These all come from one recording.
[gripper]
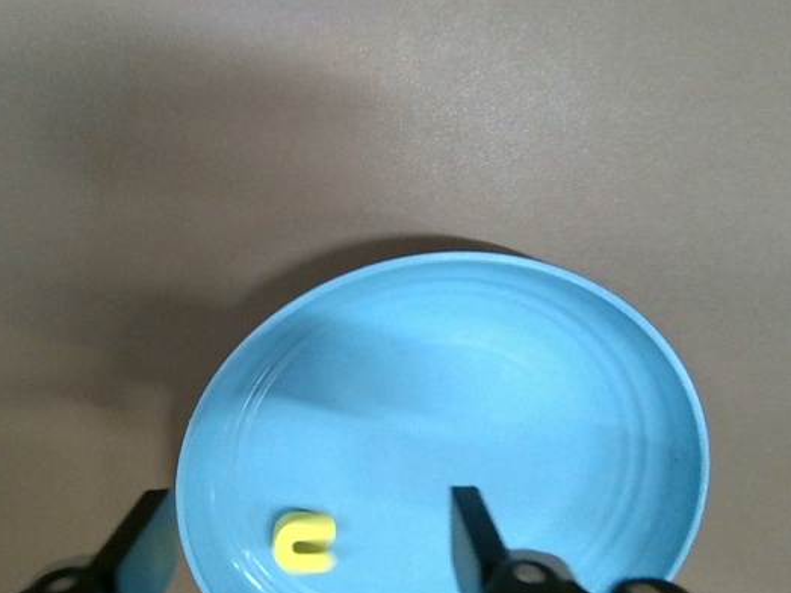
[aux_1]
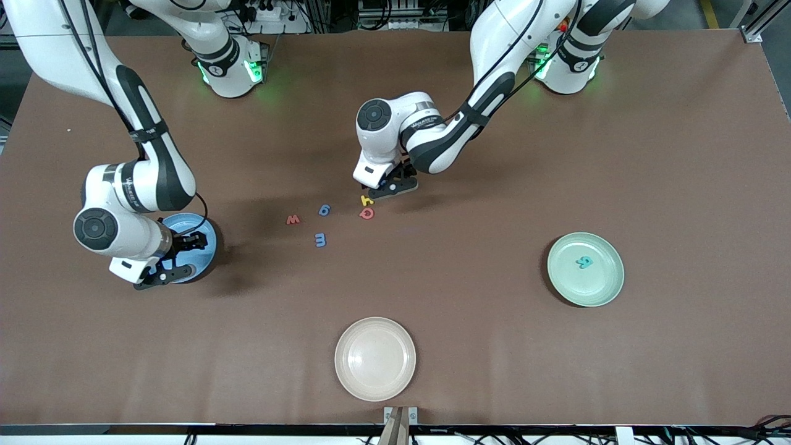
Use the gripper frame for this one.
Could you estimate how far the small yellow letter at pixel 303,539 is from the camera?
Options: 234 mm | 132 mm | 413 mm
234 mm
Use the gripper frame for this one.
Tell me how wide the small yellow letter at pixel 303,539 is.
24 mm
